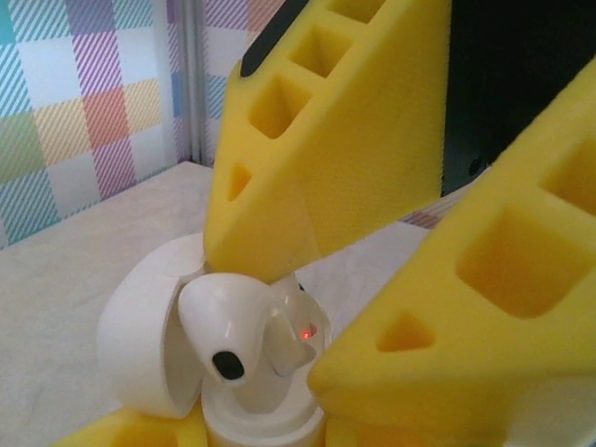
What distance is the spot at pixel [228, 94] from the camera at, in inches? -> 3
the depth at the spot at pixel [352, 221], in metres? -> 0.09
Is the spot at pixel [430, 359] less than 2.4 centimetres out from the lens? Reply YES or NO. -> NO
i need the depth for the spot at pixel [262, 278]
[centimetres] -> 8
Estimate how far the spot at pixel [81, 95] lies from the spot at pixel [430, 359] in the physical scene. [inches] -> 30
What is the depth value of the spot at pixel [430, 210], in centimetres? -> 80
